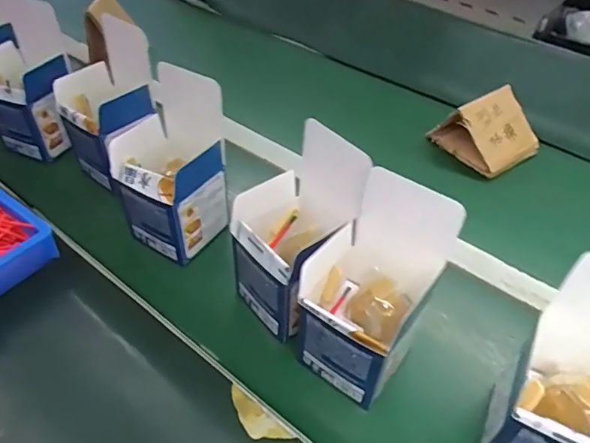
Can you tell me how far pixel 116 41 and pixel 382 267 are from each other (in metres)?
0.462

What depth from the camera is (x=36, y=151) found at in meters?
0.630

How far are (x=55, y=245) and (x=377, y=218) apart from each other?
1.080ft

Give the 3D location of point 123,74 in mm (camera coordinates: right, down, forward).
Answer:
(-268, -229, 757)

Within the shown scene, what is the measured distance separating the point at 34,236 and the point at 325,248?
0.296 m

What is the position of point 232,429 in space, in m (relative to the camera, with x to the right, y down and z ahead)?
(-0.053, 0.176, 0.411)

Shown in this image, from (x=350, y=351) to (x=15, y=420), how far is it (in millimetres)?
320

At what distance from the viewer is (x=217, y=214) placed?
539 mm

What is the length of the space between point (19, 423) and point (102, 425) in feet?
0.251

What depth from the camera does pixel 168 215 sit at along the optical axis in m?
0.476

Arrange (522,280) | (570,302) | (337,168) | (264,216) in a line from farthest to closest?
1. (522,280)
2. (264,216)
3. (337,168)
4. (570,302)

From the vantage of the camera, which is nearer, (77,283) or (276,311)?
(276,311)

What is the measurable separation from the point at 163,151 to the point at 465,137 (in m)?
0.405

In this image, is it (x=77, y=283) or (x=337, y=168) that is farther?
(x=77, y=283)

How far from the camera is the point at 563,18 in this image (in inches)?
92.23

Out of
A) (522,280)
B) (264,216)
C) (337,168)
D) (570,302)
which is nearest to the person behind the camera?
(570,302)

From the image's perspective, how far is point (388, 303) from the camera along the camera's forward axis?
0.395 m

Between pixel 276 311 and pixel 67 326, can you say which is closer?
pixel 276 311

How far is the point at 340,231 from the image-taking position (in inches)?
15.97

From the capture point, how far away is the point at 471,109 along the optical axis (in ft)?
2.122

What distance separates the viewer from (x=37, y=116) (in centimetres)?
59.2

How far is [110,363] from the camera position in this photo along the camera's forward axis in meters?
0.473

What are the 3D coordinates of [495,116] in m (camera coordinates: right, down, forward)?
(0.271, -0.141, 0.655)
